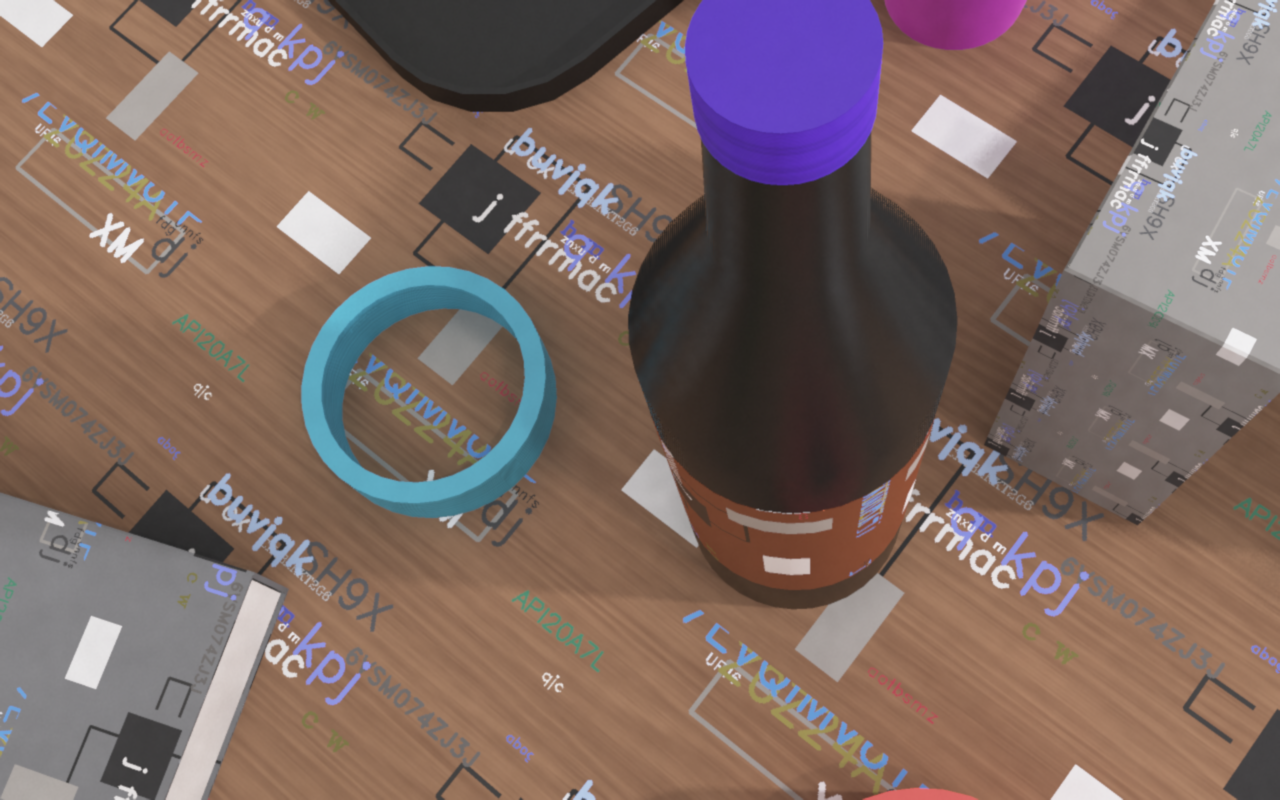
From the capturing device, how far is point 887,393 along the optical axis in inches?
11.48

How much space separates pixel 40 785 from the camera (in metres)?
0.457

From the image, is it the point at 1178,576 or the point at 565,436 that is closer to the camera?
the point at 1178,576

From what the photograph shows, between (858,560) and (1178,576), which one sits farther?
(1178,576)

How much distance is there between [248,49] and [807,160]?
429mm

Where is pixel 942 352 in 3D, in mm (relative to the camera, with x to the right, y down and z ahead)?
(67, -11, 303)

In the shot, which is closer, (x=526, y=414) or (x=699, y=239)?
(x=699, y=239)

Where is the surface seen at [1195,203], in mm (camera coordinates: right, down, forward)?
(138, -49, 339)

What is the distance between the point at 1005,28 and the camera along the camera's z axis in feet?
1.757

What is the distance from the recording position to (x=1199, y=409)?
1.200 feet

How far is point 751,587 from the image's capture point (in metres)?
0.457

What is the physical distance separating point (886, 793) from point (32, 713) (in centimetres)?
28.7

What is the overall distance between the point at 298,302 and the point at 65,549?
0.419 feet

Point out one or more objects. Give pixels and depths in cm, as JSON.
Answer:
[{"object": "bottle", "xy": [791, 309], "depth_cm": 26.4}]

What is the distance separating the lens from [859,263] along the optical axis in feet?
0.864

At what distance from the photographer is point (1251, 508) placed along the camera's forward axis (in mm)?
473

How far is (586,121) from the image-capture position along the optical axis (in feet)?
1.802

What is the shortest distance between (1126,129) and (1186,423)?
184 mm
